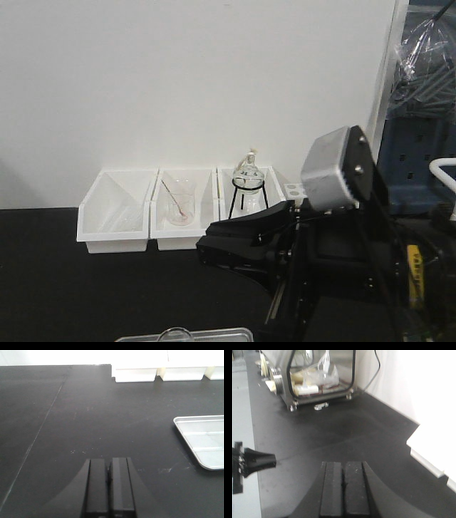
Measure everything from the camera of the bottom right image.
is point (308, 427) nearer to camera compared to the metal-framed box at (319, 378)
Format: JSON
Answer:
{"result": true}
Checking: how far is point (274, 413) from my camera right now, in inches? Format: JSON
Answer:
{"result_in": 37.4}
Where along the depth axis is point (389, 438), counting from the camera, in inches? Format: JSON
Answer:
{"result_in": 31.0}
